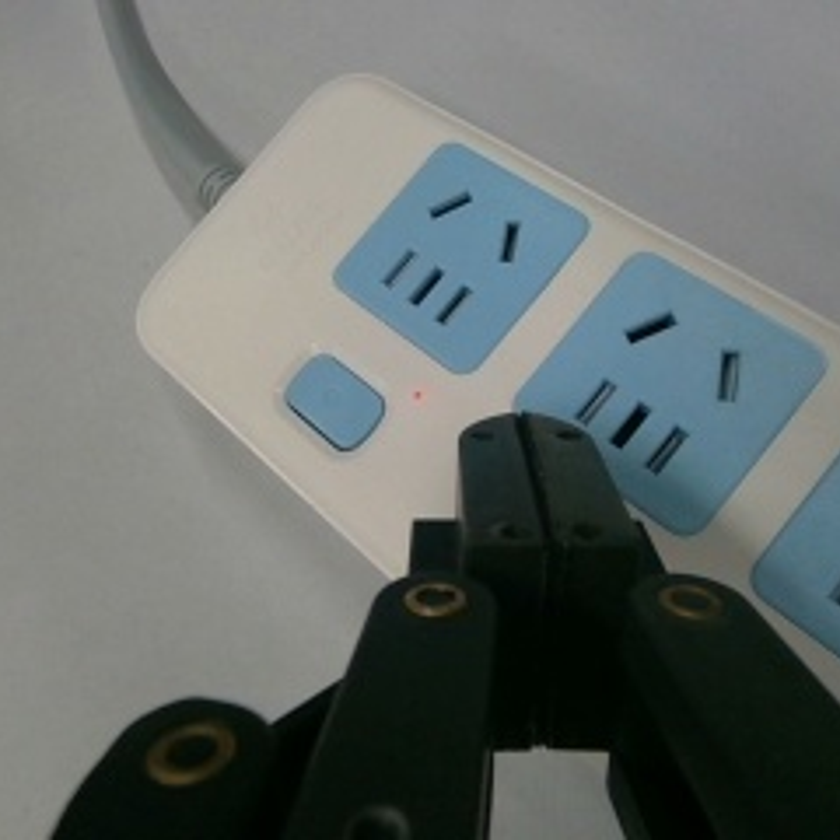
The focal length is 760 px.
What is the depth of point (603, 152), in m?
0.161
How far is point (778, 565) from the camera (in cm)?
10.1
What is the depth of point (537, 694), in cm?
7.6
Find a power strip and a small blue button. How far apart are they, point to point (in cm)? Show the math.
Power strip: at (407, 288), depth ~ 13.0 cm
Small blue button: at (334, 400), depth ~ 12.8 cm
Gap in the image plane ~ 2.3 cm
Depth gap = 13.0 - 12.8 = 0.2 cm
Distance = sqrt(gap in the image plane**2 + depth gap**2) = sqrt(2.3**2 + 0.2**2) = 2.3 cm
